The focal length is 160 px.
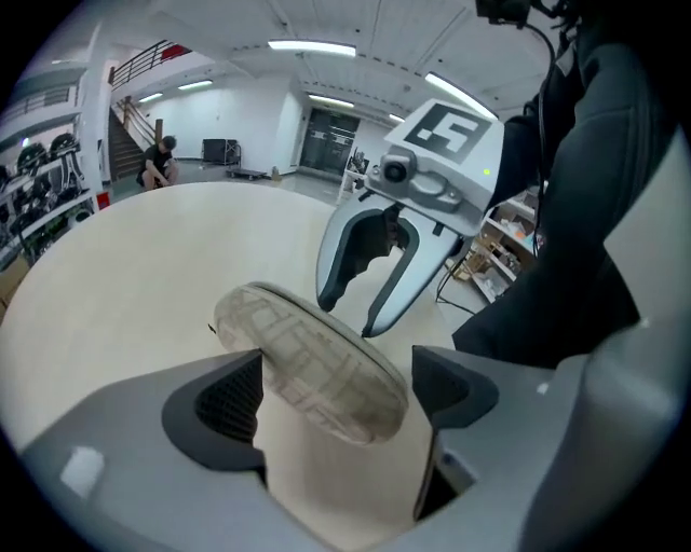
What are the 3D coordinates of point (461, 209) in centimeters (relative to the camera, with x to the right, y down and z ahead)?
(9.9, -5.1, 11.1)

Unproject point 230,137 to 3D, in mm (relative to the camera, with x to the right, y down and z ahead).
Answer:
(-2995, -3638, 3126)

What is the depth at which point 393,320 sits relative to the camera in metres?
0.116

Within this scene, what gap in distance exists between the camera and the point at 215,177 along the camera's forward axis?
299.9cm

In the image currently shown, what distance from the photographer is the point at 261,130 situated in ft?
10.465

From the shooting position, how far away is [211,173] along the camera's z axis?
2.834 metres

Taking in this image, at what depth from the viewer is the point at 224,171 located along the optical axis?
318.6cm

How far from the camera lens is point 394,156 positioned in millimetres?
111

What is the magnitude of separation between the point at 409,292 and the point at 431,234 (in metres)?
0.050

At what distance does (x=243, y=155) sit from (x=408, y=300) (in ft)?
17.758

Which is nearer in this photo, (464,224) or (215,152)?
(464,224)

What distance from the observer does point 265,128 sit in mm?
3171

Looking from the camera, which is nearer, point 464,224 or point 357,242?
point 464,224

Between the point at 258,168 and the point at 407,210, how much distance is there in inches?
204.46

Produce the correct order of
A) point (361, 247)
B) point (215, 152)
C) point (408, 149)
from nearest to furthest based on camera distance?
point (408, 149), point (361, 247), point (215, 152)

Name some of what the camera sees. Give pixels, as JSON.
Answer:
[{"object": "case", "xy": [313, 361]}]

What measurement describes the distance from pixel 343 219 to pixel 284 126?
5372mm

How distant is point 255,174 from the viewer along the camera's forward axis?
3606 mm
